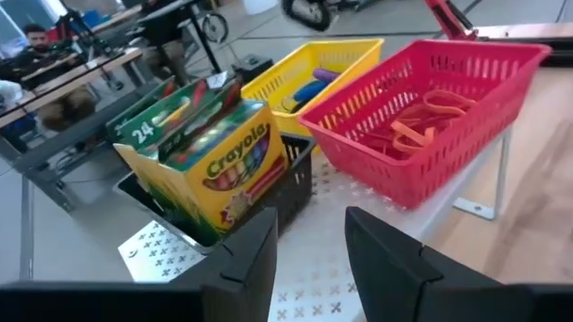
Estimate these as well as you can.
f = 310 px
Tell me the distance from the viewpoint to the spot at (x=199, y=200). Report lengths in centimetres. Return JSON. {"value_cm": 16.7}
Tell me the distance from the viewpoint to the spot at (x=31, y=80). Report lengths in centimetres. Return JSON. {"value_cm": 226.2}
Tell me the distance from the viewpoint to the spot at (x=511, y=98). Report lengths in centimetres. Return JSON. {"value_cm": 21.3}
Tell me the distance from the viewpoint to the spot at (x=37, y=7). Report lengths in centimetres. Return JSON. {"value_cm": 333.6}
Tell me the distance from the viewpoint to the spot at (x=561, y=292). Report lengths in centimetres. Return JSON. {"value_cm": 3.5}
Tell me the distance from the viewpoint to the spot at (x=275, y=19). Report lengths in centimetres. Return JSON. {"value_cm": 499.4}
